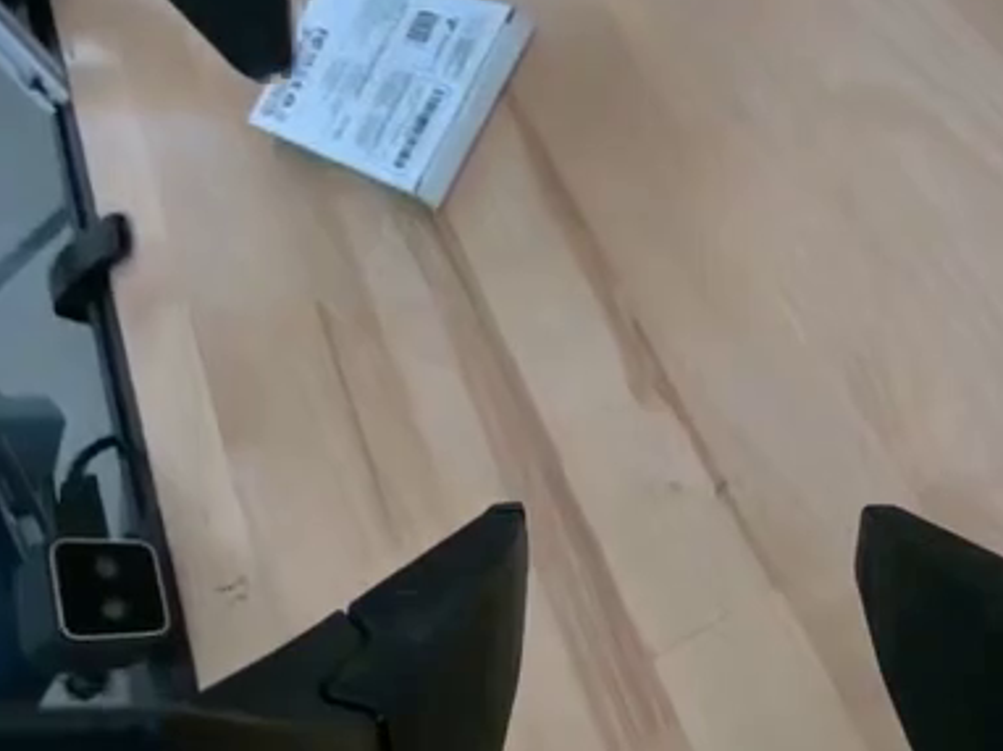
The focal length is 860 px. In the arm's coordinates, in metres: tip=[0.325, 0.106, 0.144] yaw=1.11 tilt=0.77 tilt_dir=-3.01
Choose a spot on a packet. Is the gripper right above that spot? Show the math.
Packet: pixel (389, 77)
Spot straight below the gripper: (904, 583)
Error right in the image ~ -0.185 m
Error up in the image ~ 0.209 m
Image right, in the arm's axes = (cos(yaw), sin(yaw)) = (cos(1.11), sin(1.11)) = (0.445, 0.896)
Image up, in the arm's axes = (-sin(yaw), cos(yaw)) = (-0.896, 0.445)
Move = error right * image right + error up * image up = -0.185 * (0.445, 0.896) + 0.209 * (-0.896, 0.445) = (-0.270, -0.073) m
New position = tip + move = (0.325, 0.106) + (-0.270, -0.073) = (0.055, 0.033) m
Distance to move = sqrt((-0.270)**2 + (-0.073)**2) = 0.280 m
Lined up (within 0.02 m)? 0.280 >= 0.02, so no
